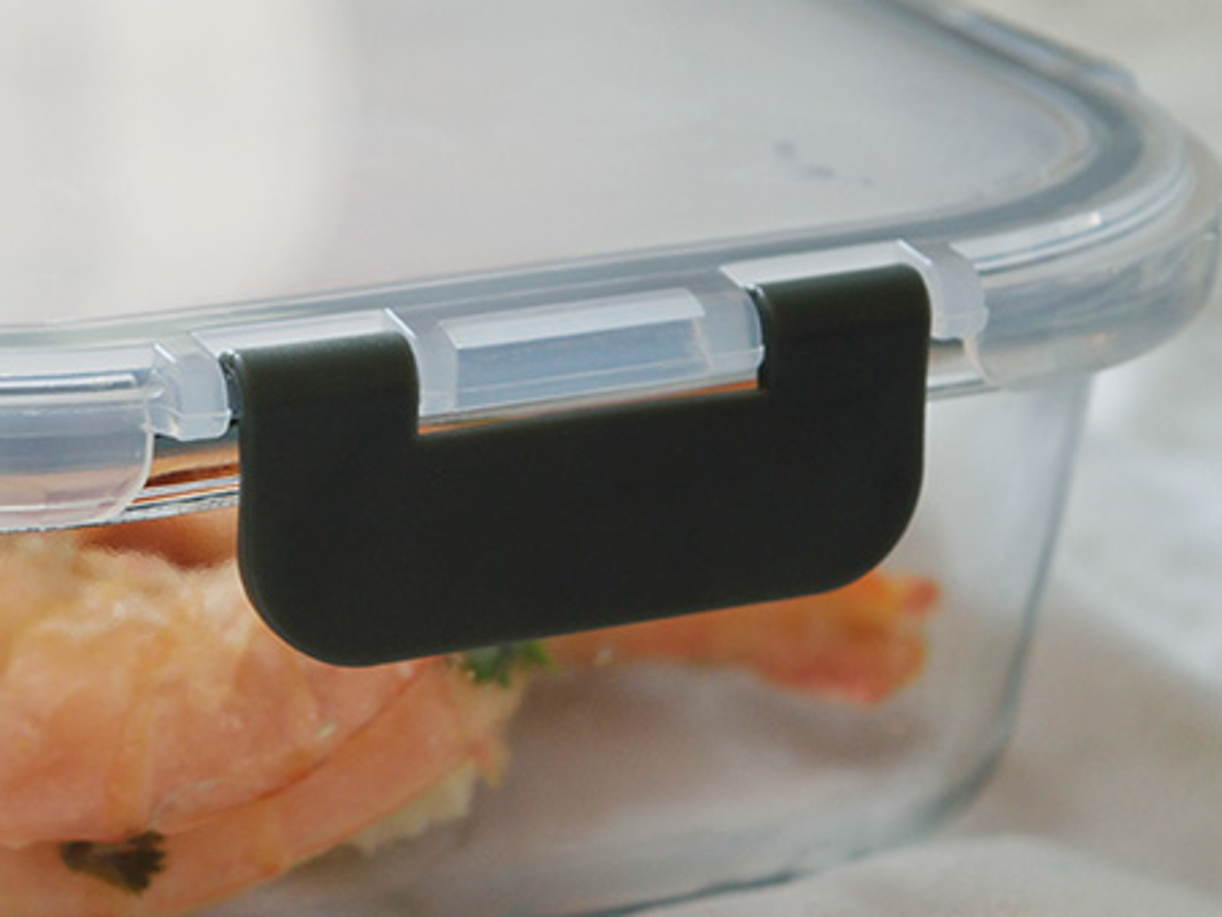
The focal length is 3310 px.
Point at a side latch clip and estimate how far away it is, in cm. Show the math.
Location: (577, 482)
Opposite edges: (241, 536), (923, 428)
Size in pixels = √((923 - 241)² + (536 - 428)²) = 690 px
Actual size ≈ 5.5 cm
Depth = focal length × actual size / size in pixels = 3310 × 5.5 / 690 = 26.4 cm
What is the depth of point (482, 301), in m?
0.267
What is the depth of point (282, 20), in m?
0.338
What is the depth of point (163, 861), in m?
0.282
